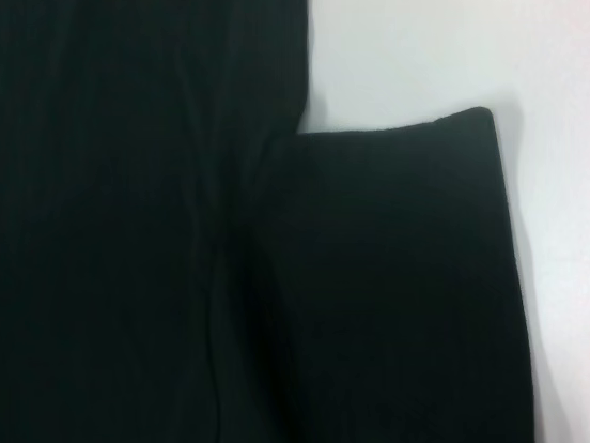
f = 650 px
Can you tell me which is farther away, the surface at (x=397, y=150) or the surface at (x=27, y=319)?
The surface at (x=27, y=319) is further.
More than 500 mm between the camera and the surface at (x=379, y=427)?
Nope.
Report the depth value at the surface at (x=450, y=142).
It's about 222 mm away.
how far away is the surface at (x=589, y=263) from the camera in this shot
Its depth is about 193 mm.
